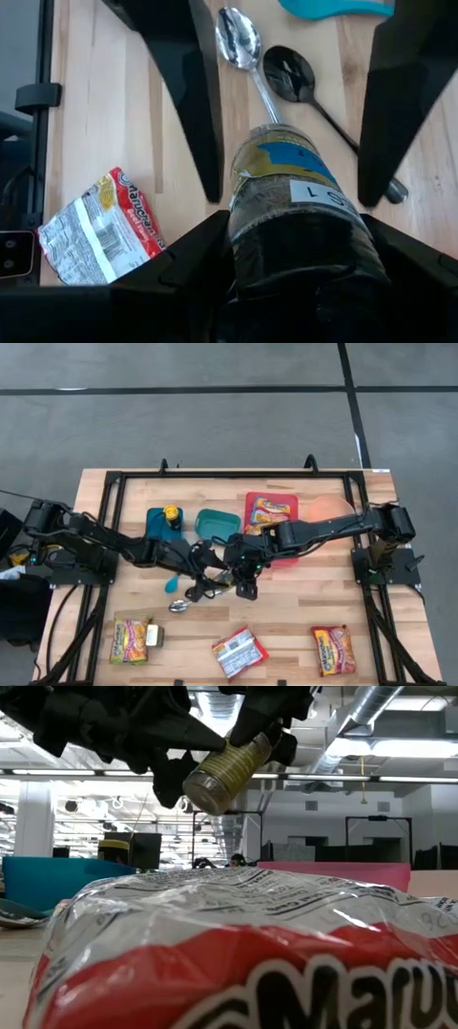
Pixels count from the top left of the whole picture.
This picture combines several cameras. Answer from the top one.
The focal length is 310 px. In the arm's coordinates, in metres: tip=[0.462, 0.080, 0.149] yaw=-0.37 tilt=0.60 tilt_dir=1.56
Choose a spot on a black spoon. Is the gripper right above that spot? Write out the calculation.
Black spoon: pixel (292, 77)
Going straight down, the gripper lands at: (294, 226)
Error right in the image ≈ -0.018 m
Error up in the image ≈ 0.129 m
Image right, in the arm's axes = (cos(yaw), sin(yaw)) = (cos(-0.37), sin(-0.37)) = (0.932, -0.362)
Image up, in the arm's axes = (-sin(yaw), cos(yaw)) = (0.362, 0.932)
Move = error right · image right + error up · image up = -0.018 · (0.932, -0.362) + 0.129 · (0.362, 0.932) = (0.030, 0.127) m
Goal = tip + move = (0.462, 0.080) + (0.030, 0.127) = (0.492, 0.207) m
Length of the move = √(0.030² + 0.127²) = 0.130 m
Lined up (within 0.02 m)? 0.130 ≥ 0.02, so no
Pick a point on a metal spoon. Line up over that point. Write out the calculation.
Metal spoon: pixel (240, 43)
Going straight down, the gripper lands at: (294, 226)
Error right in the image ≈ -0.065 m
Error up in the image ≈ 0.168 m
Image right, in the arm's axes = (cos(yaw), sin(yaw)) = (cos(-0.37), sin(-0.37)) = (0.932, -0.362)
Image up, in the arm's axes = (-sin(yaw), cos(yaw)) = (0.362, 0.932)
Move = error right · image right + error up · image up = -0.065 · (0.932, -0.362) + 0.168 · (0.362, 0.932) = (0.000, 0.180) m
Goal = tip + move = (0.462, 0.080) + (0.000, 0.180) = (0.462, 0.260) m
Length of the move = √(0.000² + 0.180²) = 0.180 m
Lined up to begin with (within 0.02 m)? 0.180 ≥ 0.02, so no
